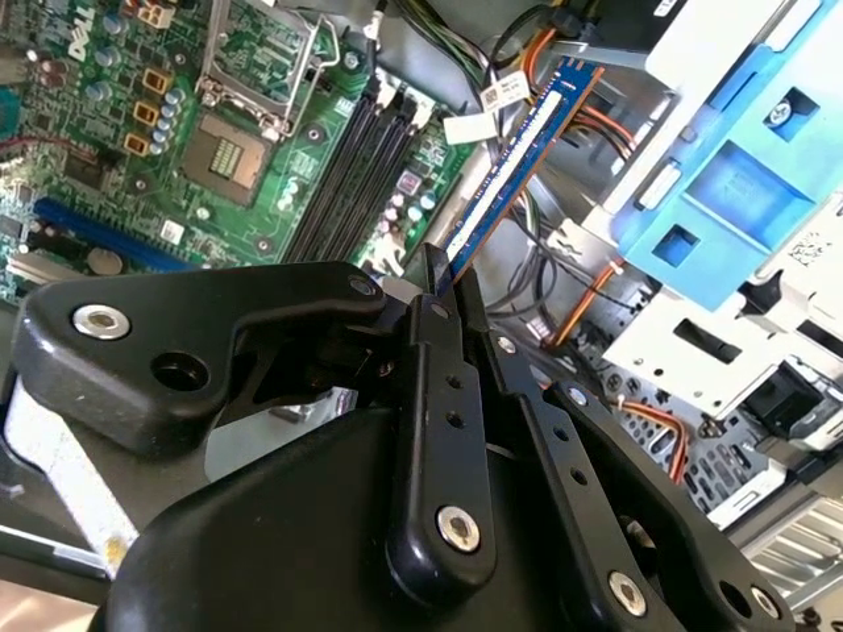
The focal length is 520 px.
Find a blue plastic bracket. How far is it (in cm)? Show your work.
Position in the image: (738, 173)
Edge pixels: (705, 106), (820, 206)
Size in the image = √((820 - 705)² + (206 - 106)²) = 152 px
Physical size ≈ 4.5 cm
Depth = focal length × physical size / size in the image = 520 × 4.5 / 152 = 15.4 cm
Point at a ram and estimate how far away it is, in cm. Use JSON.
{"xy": [520, 158], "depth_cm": 14.1}
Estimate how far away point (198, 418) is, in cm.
6.7
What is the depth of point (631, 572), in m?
0.071
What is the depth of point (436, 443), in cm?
7.7
